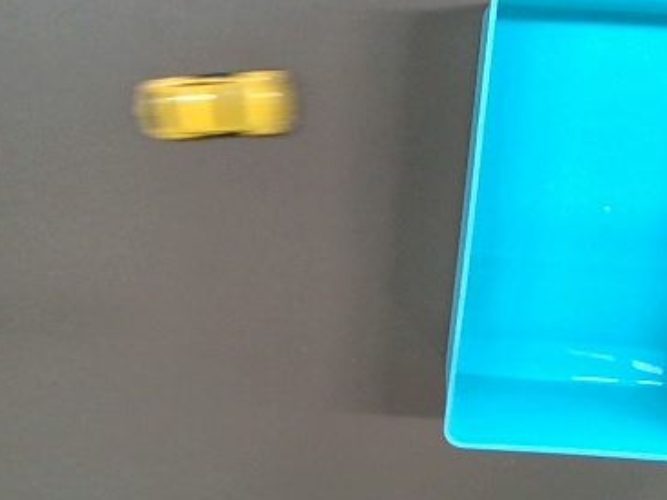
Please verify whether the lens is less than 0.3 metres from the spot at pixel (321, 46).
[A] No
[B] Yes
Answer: A
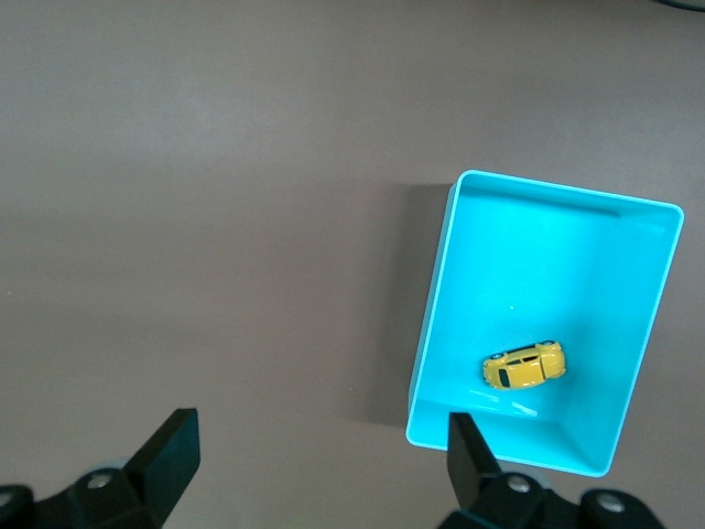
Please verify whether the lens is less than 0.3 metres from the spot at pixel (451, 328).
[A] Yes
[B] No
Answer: B
